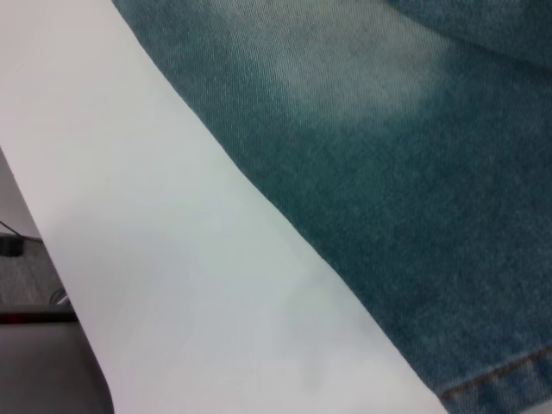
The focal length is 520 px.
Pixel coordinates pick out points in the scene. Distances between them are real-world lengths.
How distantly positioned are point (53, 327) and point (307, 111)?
0.50m

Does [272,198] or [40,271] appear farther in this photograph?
[40,271]

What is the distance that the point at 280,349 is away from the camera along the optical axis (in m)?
0.23

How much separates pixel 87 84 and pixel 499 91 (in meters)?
0.22

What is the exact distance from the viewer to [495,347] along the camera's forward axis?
0.622 ft

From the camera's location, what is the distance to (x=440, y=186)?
0.684 ft

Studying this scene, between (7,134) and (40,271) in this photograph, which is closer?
(7,134)

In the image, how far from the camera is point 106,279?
0.28 m

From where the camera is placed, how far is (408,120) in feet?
0.71

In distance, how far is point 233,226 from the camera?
0.25 meters

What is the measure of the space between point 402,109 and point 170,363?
159 millimetres

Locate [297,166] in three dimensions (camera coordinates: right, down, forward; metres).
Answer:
(0.007, -0.019, 0.234)

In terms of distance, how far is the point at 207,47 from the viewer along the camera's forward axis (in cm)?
26.4

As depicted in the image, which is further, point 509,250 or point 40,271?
point 40,271

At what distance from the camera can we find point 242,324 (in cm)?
23.9

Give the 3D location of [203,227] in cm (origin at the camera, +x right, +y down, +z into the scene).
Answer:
(-3.9, 0.9, 25.6)

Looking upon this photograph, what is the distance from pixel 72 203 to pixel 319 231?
15.0 cm

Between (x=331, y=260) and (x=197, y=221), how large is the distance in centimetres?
7.4

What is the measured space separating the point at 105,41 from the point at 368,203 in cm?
18.8

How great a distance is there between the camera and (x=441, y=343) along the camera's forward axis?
0.645ft

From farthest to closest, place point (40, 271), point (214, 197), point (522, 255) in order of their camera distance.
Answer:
point (40, 271)
point (214, 197)
point (522, 255)

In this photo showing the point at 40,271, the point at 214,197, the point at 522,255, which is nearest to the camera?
the point at 522,255

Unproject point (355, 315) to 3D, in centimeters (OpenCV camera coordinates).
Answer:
(3.1, 4.5, 21.8)
